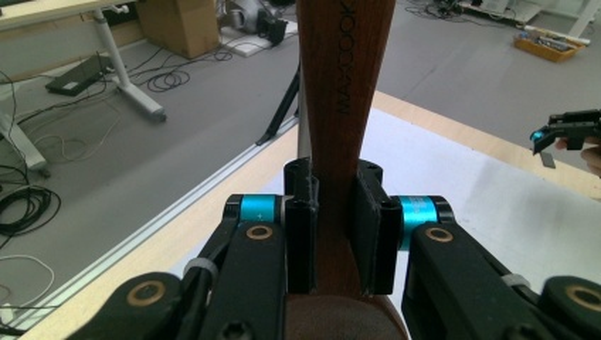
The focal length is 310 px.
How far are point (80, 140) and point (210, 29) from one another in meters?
1.17

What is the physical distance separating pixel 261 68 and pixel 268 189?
177.8 cm

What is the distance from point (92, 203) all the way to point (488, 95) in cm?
230.6

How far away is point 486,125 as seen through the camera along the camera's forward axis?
1.77 m

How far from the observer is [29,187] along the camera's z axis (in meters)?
1.29

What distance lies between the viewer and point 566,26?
2993 millimetres

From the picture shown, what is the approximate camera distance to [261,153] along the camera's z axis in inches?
23.53

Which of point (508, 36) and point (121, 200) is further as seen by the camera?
point (508, 36)

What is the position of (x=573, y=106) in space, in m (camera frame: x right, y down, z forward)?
(1.737, -0.402, 1.944)

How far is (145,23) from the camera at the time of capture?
2.23 meters

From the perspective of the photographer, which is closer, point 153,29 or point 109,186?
point 109,186

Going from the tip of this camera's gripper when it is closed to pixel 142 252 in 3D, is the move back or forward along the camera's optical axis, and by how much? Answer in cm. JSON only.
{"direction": "forward", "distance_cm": 32.4}

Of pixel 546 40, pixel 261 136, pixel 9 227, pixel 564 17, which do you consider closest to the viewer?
pixel 9 227

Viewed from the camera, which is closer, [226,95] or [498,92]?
[226,95]

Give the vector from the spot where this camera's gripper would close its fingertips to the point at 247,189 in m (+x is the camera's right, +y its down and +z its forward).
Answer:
(-0.099, 0.025, 0.403)

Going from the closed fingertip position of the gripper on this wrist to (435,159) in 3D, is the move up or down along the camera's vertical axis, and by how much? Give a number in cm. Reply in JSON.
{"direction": "up", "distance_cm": 2.8}

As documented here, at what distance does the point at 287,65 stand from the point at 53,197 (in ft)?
5.05

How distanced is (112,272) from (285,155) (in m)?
0.33

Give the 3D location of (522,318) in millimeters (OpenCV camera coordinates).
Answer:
(34, 23, 46)

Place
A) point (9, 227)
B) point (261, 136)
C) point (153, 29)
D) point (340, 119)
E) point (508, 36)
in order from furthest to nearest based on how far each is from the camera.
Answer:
1. point (508, 36)
2. point (153, 29)
3. point (261, 136)
4. point (9, 227)
5. point (340, 119)

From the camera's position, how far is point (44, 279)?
1.03 meters

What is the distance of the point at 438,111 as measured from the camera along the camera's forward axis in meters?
1.85

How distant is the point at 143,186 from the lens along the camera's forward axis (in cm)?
133.1

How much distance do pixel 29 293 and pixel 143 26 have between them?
6.445 ft

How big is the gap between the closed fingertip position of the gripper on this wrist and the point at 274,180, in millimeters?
416

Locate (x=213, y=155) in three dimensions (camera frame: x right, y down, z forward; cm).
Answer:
(-42.2, -7.2, 148.8)

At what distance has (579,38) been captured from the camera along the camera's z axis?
8.490ft
